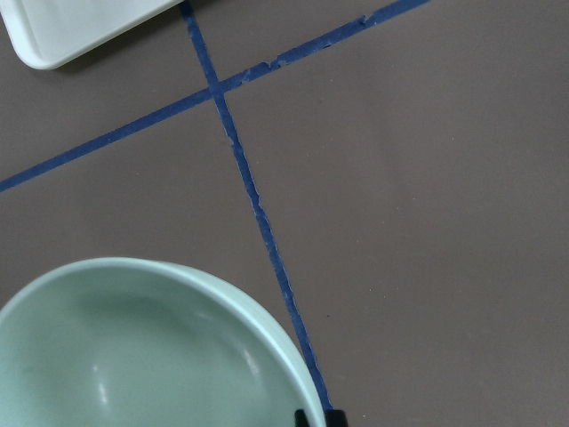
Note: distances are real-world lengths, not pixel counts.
Now find how far pixel column 517, row 324 is from pixel column 553, row 348. Reply in plain English. Answer: Straight-line distance, pixel column 553, row 348 to pixel column 517, row 324: 0.031 m.
Now find how far pixel column 233, row 203 is from pixel column 444, row 202. Reply in plain English. Answer: Straight-line distance, pixel column 444, row 202 to pixel column 233, row 203: 0.174 m.
Now find how far pixel column 381, row 296 is from pixel column 108, row 330. Reply in plain English. Answer: Straight-line distance, pixel column 108, row 330 to pixel column 381, row 296: 0.218 m.
Could you estimate how much farther pixel column 381, row 296 is from the camera than pixel column 303, row 368? Reply in plain English. Answer: The depth of pixel column 381, row 296 minus the depth of pixel column 303, row 368 comes out to 0.158 m.
